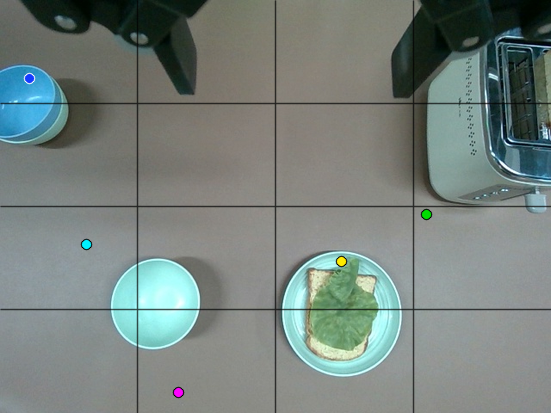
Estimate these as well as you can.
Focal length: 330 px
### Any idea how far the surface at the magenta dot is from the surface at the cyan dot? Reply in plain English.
The direct distance between the surface at the magenta dot and the surface at the cyan dot works out to 29.2 cm.

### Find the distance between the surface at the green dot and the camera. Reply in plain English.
From the viewpoint of this photo, the surface at the green dot is 60.9 cm away.

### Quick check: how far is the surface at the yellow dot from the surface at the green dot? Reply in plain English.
The distance of the surface at the yellow dot from the surface at the green dot is about 18.5 cm.

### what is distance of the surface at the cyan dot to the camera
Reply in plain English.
The surface at the cyan dot has a depth from the camera of 57.1 cm.

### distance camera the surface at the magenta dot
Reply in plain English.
The surface at the magenta dot lies at roughly 53.9 cm from the camera.

